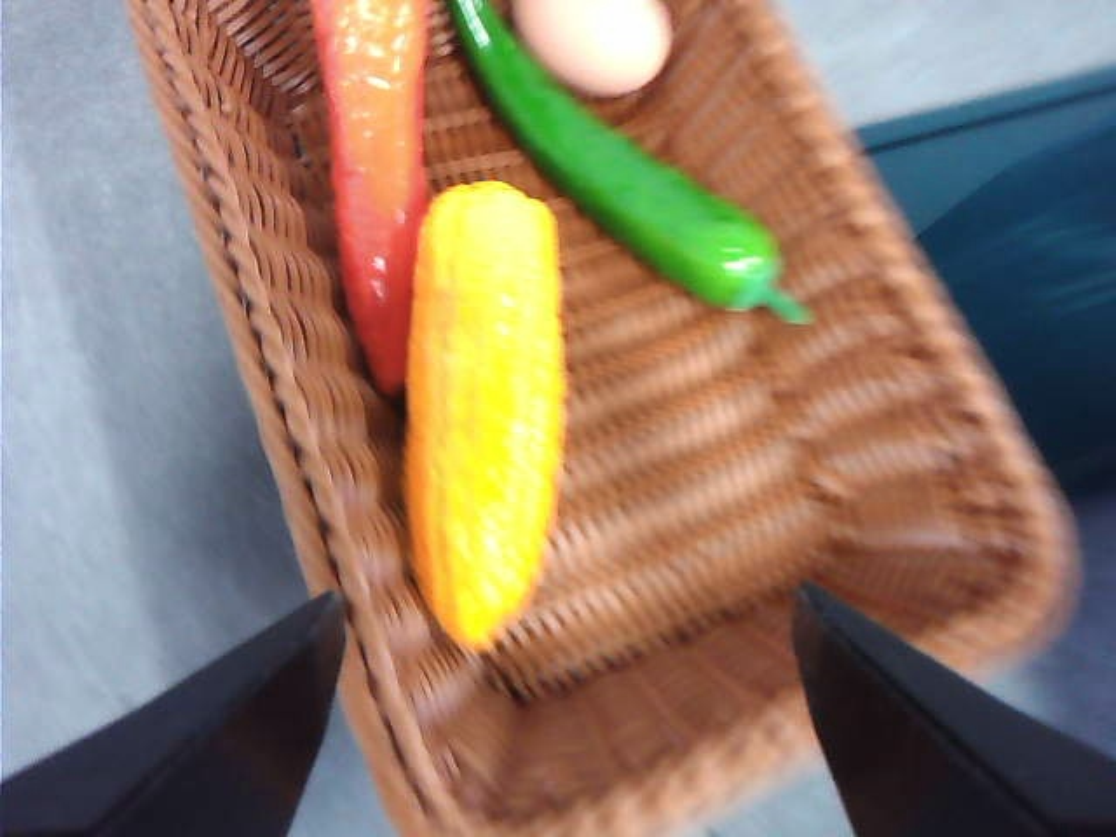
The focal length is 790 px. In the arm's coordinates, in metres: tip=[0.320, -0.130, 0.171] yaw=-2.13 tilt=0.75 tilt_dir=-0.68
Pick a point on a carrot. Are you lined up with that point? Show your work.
Carrot: at (370, 157)
Where the gripper would land if lowered straight down: (529, 673)
Offset right in the image ≈ -0.055 m
Offset up in the image ≈ 0.151 m
Image right, in the arm's axes = (cos(yaw), sin(yaw)) = (cos(-2.13), sin(-2.13)) = (-0.531, -0.848)
Image up, in the arm's axes = (-sin(yaw), cos(yaw)) = (0.848, -0.531)
Move = offset right · image right + offset up · image up = -0.055 · (-0.531, -0.848) + 0.151 · (0.848, -0.531) = (0.157, -0.034) m
Goal = tip + move = (0.320, -0.130) + (0.157, -0.034) = (0.477, -0.164) m
Distance to move = √(0.157² + (-0.034)²) = 0.161 m
Lined up (within 0.02 m)? 0.161 ≥ 0.02, so no
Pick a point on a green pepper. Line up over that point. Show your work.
Green pepper: at (611, 166)
Where the gripper would land if lowered straight down: (529, 673)
Offset right in the image ≈ 0.024 m
Offset up in the image ≈ 0.166 m
Image right, in the arm's axes = (cos(yaw), sin(yaw)) = (cos(-2.13), sin(-2.13)) = (-0.531, -0.848)
Image up, in the arm's axes = (-sin(yaw), cos(yaw)) = (0.848, -0.531)
Move = offset right · image right + offset up · image up = 0.024 · (-0.531, -0.848) + 0.166 · (0.848, -0.531) = (0.128, -0.108) m
Goal = tip + move = (0.320, -0.130) + (0.128, -0.108) = (0.448, -0.238) m
Distance to move = √(0.128² + (-0.108)²) = 0.167 m
Already lined up (within 0.02 m)? 0.167 ≥ 0.02, so no
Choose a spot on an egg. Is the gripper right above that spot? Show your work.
Egg: at (593, 39)
Where the gripper would land if lowered straight down: (529, 673)
Offset right in the image ≈ 0.016 m
Offset up in the image ≈ 0.210 m
Image right, in the arm's axes = (cos(yaw), sin(yaw)) = (cos(-2.13), sin(-2.13)) = (-0.531, -0.848)
Image up, in the arm's axes = (-sin(yaw), cos(yaw)) = (0.848, -0.531)
Move = offset right · image right + offset up · image up = 0.016 · (-0.531, -0.848) + 0.210 · (0.848, -0.531) = (0.170, -0.125) m
Goal = tip + move = (0.320, -0.130) + (0.170, -0.125) = (0.490, -0.255) m
Distance to move = √(0.170² + (-0.125)²) = 0.211 m
Lined up (within 0.02 m)? 0.211 ≥ 0.02, so no
